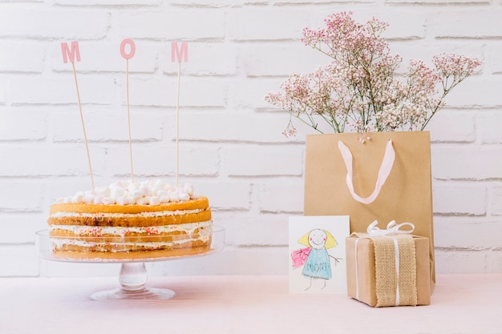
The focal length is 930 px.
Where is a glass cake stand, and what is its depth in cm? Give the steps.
Position in the image: (127, 261)
Endpoints: (38, 255), (220, 250)
Apparent size = √((220 − 38)² + (255 − 250)²) = 182 px
Physical size ≈ 25.0 cm
Distance from the camera = focal length × physical size / apparent size = 930 × 25.0 / 182 = 127.7 cm
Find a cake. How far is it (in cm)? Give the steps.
Position in the image: (131, 222)
Endpoints: (49, 225), (211, 219)
Apparent size = √((211 − 49)² + (225 − 219)²) = 162 px
Physical size ≈ 21.3 cm
Distance from the camera = focal length × physical size / apparent size = 930 × 21.3 / 162 = 122.3 cm
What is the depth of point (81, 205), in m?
1.228
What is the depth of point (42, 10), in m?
1.472
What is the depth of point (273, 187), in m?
1.479
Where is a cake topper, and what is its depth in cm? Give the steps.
Position in the image: (72, 57)
Endpoints: (67, 44), (93, 190)
Apparent size = √((93 − 67)² + (190 − 44)²) = 148 px
Physical size ≈ 21.0 cm
Distance from the camera = focal length × physical size / apparent size = 930 × 21.0 / 148 = 132.0 cm
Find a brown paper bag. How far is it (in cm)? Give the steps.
Position in the image: (371, 181)
Endpoints: (305, 160), (431, 199)
Apparent size = √((431 − 305)² + (199 − 160)²) = 132 px
Physical size ≈ 18.2 cm
Distance from the camera = focal length × physical size / apparent size = 930 × 18.2 / 132 = 128.2 cm
